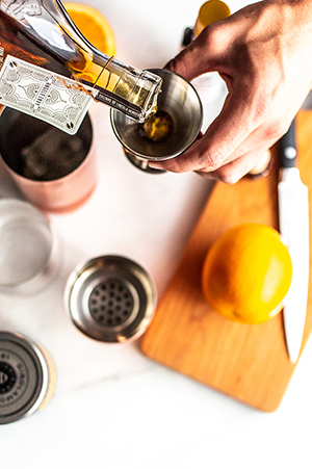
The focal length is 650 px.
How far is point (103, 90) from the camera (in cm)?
38.5
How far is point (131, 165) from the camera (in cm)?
58.1
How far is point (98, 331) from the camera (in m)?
0.562
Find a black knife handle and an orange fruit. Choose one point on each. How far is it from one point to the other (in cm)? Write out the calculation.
Black knife handle: at (288, 148), depth ≈ 56.9 cm
Orange fruit: at (248, 274), depth ≈ 50.0 cm
Offset in the image plane ≈ 11.5 cm
Depth offset = 56.9 − 50.0 = 6.9 cm
Straight-line distance = √(offset in the image plane² + depth offset²) = √(11.5² + 6.9²) = 13.4 cm
